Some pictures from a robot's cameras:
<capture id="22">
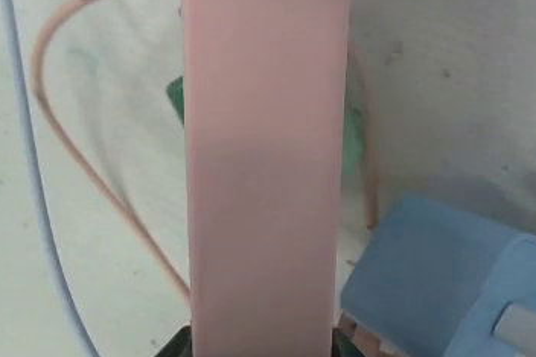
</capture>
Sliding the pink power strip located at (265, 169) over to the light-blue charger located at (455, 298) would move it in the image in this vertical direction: down.
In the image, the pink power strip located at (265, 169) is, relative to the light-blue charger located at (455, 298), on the left.
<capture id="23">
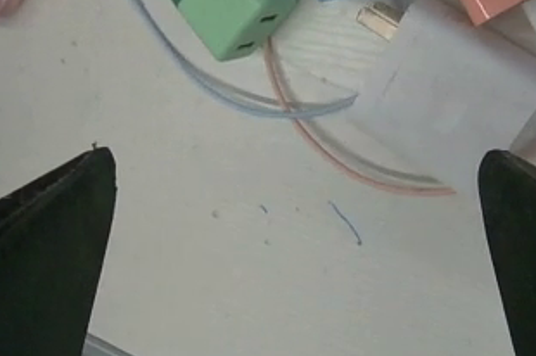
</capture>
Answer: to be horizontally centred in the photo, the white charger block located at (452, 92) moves left.
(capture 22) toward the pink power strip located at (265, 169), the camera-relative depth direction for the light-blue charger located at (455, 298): closer
